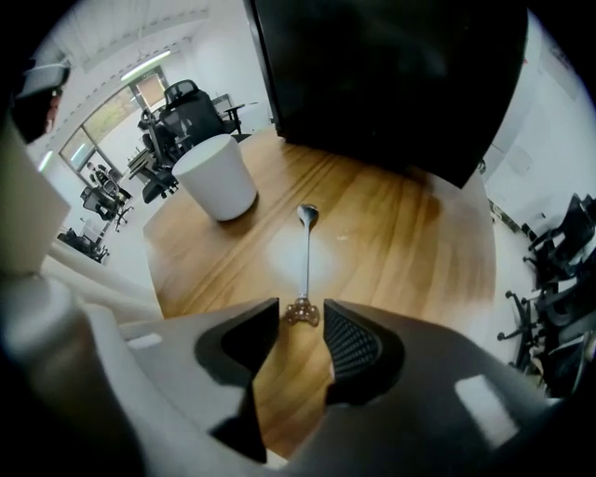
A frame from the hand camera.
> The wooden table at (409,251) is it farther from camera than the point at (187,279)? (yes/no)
no
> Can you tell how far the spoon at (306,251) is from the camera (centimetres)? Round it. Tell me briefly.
About 15 centimetres.
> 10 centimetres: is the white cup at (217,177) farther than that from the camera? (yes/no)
yes
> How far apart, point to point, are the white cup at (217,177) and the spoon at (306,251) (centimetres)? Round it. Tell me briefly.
Roughly 13 centimetres.
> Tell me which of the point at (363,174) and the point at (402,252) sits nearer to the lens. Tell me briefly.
the point at (402,252)
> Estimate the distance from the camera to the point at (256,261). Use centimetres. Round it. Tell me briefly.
15 centimetres or so.
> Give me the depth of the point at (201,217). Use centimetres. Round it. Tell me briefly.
About 21 centimetres from the camera.
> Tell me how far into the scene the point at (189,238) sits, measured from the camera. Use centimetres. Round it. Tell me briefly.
It's about 19 centimetres away.
